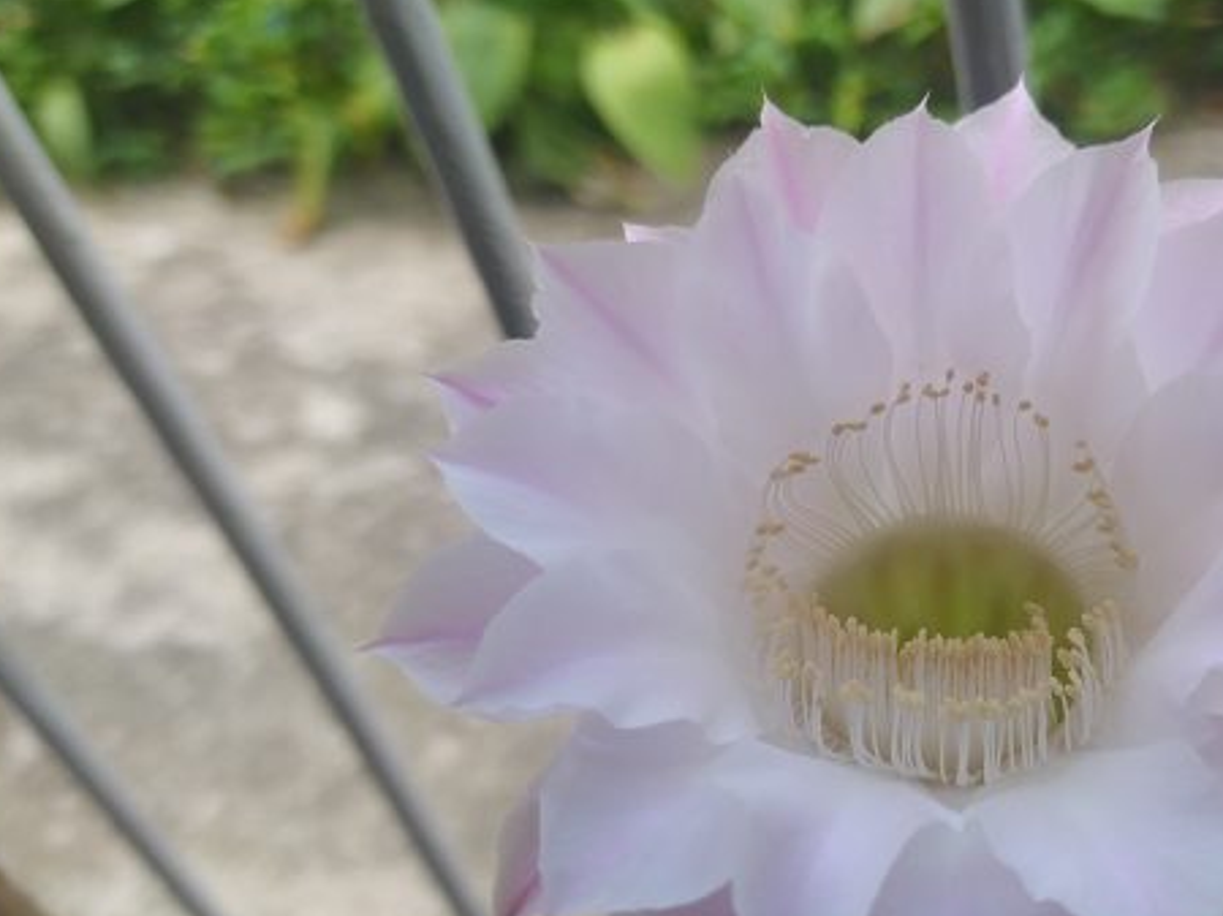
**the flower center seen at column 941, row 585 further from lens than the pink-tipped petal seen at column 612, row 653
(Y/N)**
Y.

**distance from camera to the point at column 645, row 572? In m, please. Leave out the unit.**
0.275

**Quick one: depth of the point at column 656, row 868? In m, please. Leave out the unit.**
0.261

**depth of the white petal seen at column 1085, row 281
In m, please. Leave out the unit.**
0.274

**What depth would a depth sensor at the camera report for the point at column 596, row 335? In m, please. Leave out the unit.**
0.273

